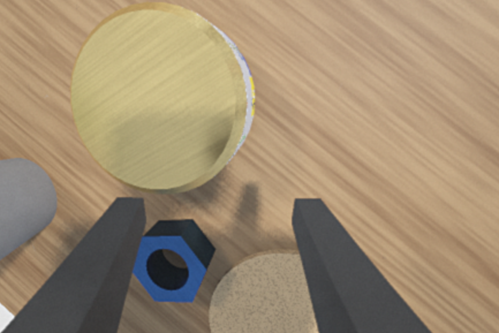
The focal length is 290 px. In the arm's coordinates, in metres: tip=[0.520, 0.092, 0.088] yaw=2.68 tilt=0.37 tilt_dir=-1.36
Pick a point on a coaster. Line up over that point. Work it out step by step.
Coaster: pixel (270, 327)
Going straight down, the gripper lands at: (251, 153)
Gap right in the image ≈ 0.014 m
Gap up in the image ≈ -0.100 m
Image right, in the arm's axes = (cos(yaw), sin(yaw)) = (cos(2.68), sin(2.68)) = (-0.895, 0.445)
Image up, in the arm's axes = (-sin(yaw), cos(yaw)) = (-0.445, -0.895)
Move = gap right · image right + gap up · image up = 0.014 · (-0.895, 0.445) + (-0.100) · (-0.445, -0.895) = (0.032, 0.096) m
Goal = tip + move = (0.520, 0.092) + (0.032, 0.096) = (0.552, 0.188) m
Length of the move = √(0.032² + 0.096²) = 0.101 m
Already lined up (within 0.02 m)? 0.101 ≥ 0.02, so no
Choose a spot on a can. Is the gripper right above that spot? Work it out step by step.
Can: pixel (160, 98)
Going straight down, the gripper lands at: (251, 153)
Gap right in the image ≈ -0.036 m
Gap up in the image ≈ 0.029 m
Image right, in the arm's axes = (cos(yaw), sin(yaw)) = (cos(2.68), sin(2.68)) = (-0.895, 0.445)
Image up, in the arm's axes = (-sin(yaw), cos(yaw)) = (-0.445, -0.895)
Move = gap right · image right + gap up · image up = -0.036 · (-0.895, 0.445) + 0.029 · (-0.445, -0.895) = (0.019, -0.042) m
Goal = tip + move = (0.520, 0.092) + (0.019, -0.042) = (0.539, 0.050) m
Length of the move = √(0.019² + (-0.042)²) = 0.046 m
Lined up (within 0.02 m)? 0.046 ≥ 0.02, so no
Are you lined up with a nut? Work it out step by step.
Nut: pixel (164, 272)
Going straight down, the gripper lands at: (251, 153)
Gap right in the image ≈ -0.048 m
Gap up in the image ≈ -0.073 m
Image right, in the arm's axes = (cos(yaw), sin(yaw)) = (cos(2.68), sin(2.68)) = (-0.895, 0.445)
Image up, in the arm's axes = (-sin(yaw), cos(yaw)) = (-0.445, -0.895)
Move = gap right · image right + gap up · image up = -0.048 · (-0.895, 0.445) + (-0.073) · (-0.445, -0.895) = (0.075, 0.044) m
Goal = tip + move = (0.520, 0.092) + (0.075, 0.044) = (0.595, 0.136) m
Length of the move = √(0.075² + 0.044²) = 0.087 m
Lined up (within 0.02 m)? 0.087 ≥ 0.02, so no
